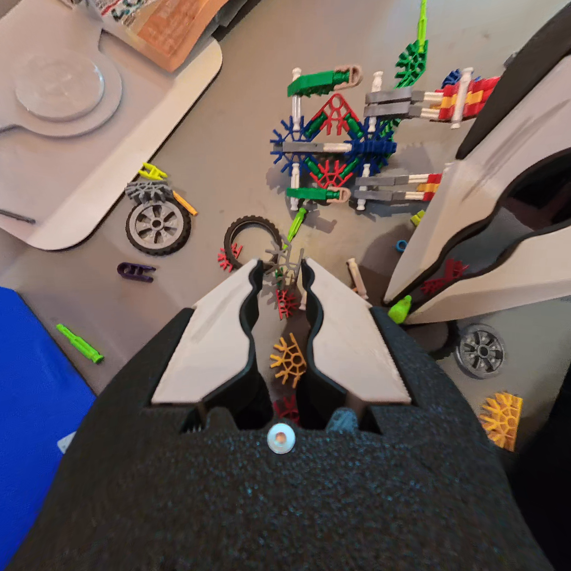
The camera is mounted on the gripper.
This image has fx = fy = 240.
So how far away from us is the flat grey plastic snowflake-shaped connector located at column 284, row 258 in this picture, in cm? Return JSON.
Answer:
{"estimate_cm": 19}
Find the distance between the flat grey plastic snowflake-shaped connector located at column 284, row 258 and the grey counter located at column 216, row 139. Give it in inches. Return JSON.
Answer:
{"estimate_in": 5}
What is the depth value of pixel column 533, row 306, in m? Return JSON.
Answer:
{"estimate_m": 0.20}
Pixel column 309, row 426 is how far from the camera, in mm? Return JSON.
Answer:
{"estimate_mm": 162}
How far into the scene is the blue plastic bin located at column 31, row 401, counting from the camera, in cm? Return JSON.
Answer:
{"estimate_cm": 12}
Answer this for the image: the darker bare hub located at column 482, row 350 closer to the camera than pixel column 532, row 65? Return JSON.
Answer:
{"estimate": false}
